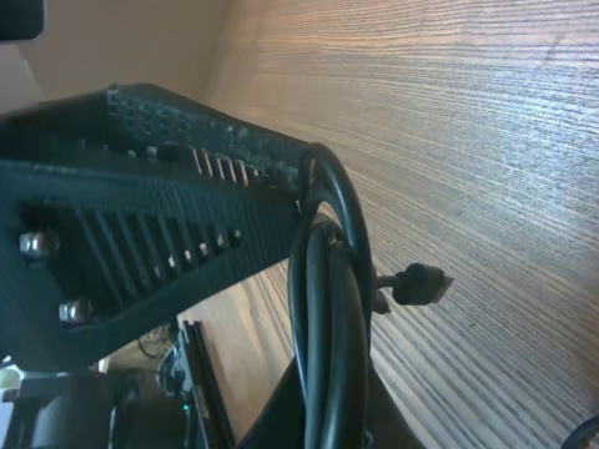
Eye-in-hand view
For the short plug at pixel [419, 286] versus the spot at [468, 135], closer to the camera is the short plug at pixel [419, 286].
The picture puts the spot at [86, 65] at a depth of 72.9 cm.
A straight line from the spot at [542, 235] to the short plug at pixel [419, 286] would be 6.9 cm long.
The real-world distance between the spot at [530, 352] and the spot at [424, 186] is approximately 10.2 cm.
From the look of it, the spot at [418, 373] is 19.9 cm from the camera.
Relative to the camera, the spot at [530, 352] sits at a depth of 15.2 cm.
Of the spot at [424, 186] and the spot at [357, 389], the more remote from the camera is the spot at [424, 186].
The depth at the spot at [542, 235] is 15.6 cm.
